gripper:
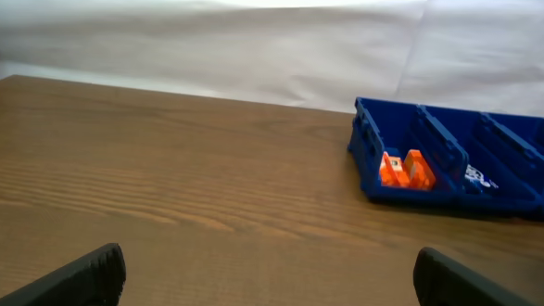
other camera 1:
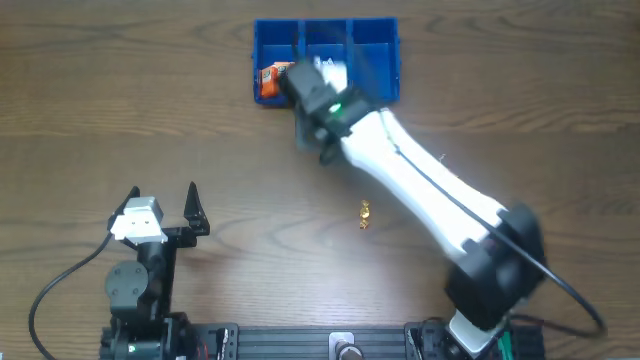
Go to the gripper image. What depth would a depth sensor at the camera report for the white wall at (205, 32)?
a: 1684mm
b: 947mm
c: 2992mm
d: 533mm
d
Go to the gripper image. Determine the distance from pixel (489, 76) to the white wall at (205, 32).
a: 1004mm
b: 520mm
b
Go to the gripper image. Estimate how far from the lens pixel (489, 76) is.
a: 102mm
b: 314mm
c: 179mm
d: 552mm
d
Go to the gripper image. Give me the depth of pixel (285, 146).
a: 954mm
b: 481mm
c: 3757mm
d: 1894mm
b
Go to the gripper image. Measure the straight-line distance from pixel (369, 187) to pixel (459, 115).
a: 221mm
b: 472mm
a
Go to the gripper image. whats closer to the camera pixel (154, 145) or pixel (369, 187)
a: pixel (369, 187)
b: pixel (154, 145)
a
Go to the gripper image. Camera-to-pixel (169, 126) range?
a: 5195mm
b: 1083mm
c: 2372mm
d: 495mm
d
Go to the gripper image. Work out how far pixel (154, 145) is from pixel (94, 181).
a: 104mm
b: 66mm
a
